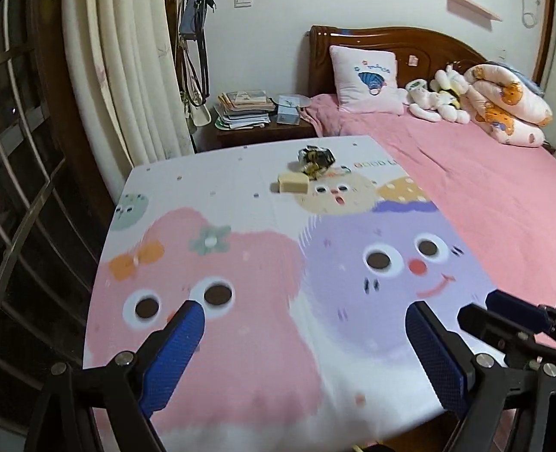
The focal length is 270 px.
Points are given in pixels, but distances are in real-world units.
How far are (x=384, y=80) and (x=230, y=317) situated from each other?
1.309 meters

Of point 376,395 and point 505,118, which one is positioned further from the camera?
point 505,118

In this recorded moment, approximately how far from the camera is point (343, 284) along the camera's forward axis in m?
0.364

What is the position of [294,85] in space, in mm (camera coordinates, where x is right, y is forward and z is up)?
(80, 1367, 808)

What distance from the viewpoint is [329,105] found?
3.890ft

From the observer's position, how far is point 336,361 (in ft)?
0.936

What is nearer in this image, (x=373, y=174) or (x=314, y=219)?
(x=314, y=219)

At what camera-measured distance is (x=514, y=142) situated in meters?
1.098

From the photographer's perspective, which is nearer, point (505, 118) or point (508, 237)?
point (508, 237)

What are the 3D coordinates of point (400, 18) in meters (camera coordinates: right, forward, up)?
(0.693, 1.098, 1.258)

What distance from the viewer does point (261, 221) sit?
1.516 feet

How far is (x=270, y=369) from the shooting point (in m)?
0.284

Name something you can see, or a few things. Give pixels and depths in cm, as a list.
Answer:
- tan sponge block (293,184): 50.9 cm
- cartoon-print bench (259,371): 28.2 cm
- crumpled dark wrapper (316,159): 51.6 cm

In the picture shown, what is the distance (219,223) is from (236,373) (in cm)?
26.2

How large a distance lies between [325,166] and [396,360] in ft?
1.267

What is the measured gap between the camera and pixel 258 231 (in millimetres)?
445

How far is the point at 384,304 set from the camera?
336 mm

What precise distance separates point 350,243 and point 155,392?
0.385 metres
